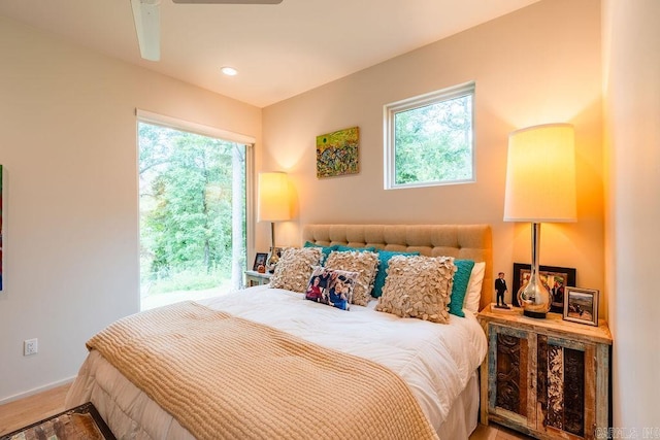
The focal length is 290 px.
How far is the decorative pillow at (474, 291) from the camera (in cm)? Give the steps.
Opposite edges: (479, 262), (470, 312)
True span ≈ 34.5 cm
Span in the image = sqrt((479 - 470)^2 + (312 - 262)^2) = 51 px
Distance from the camera = focal length * true span / span in the image = 290 * 34.5 / 51 = 196.2 cm
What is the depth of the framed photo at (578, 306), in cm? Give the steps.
Opposite edges: (581, 288), (581, 323)
True span ≈ 19.8 cm
Span in the image = 323 - 288 = 35 px
Distance from the camera = focal length * true span / span in the image = 290 * 19.8 / 35 = 164.1 cm
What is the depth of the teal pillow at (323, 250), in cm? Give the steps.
Opposite edges: (303, 245), (338, 249)
True span ≈ 32.1 cm
Span in the image = sqrt((338 - 303)^2 + (249 - 245)^2) = 35 px
Distance from the camera = focal length * true span / span in the image = 290 * 32.1 / 35 = 266.0 cm
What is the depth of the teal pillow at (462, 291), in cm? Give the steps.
Opposite edges: (465, 259), (454, 315)
True span ≈ 36.7 cm
Span in the image = sqrt((465 - 454)^2 + (315 - 259)^2) = 57 px
Distance from the camera = focal length * true span / span in the image = 290 * 36.7 / 57 = 186.7 cm
